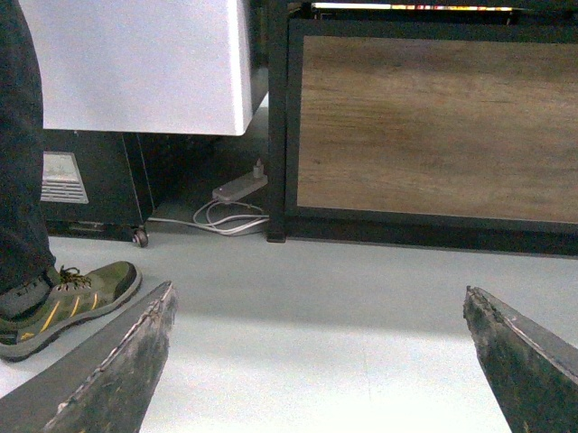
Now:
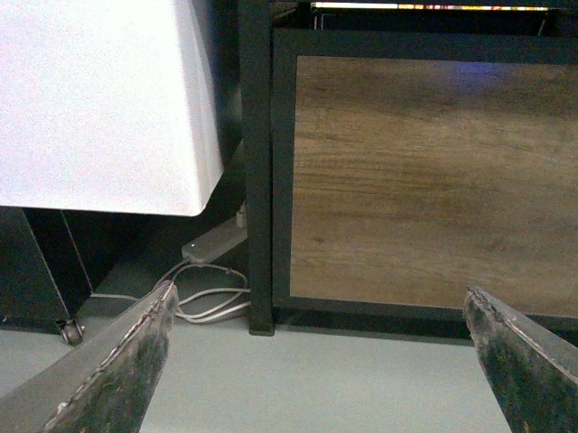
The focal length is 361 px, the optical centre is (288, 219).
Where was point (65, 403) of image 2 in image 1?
on the gripper
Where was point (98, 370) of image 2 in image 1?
on the gripper
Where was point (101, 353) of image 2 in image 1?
on the gripper
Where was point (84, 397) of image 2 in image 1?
on the gripper
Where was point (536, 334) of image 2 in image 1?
on the gripper
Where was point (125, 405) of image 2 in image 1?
on the gripper
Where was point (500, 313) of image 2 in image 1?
on the gripper
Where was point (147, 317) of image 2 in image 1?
on the gripper
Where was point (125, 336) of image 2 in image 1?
on the gripper
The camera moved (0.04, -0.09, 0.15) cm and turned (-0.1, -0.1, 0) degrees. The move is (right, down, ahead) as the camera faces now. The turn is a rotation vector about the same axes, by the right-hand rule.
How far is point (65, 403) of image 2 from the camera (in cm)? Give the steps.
In image 1: it moves with the camera, so can't triangulate
Depth by eye ≈ 5.8 cm
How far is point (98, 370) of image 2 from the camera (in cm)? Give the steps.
In image 1: it moves with the camera, so can't triangulate
Depth by eye ≈ 6.5 cm
